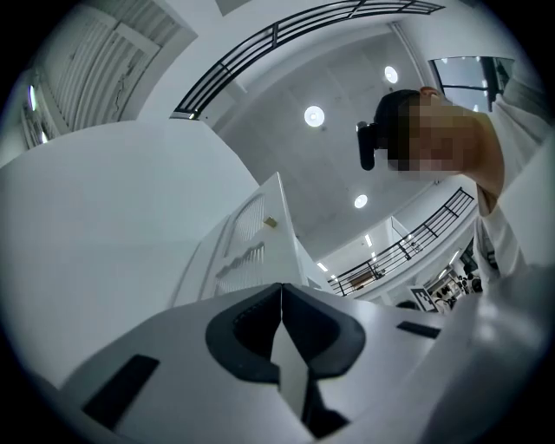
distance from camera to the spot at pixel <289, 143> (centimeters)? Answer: 403.9 centimeters.
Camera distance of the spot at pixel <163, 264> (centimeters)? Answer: 43.1 centimeters.
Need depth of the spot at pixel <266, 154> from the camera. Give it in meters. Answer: 4.282 meters.
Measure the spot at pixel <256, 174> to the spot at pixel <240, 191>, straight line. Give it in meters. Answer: 3.651 meters.
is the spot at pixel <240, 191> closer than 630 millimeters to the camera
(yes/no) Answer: No.
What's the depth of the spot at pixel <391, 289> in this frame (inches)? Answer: 118.4 inches.
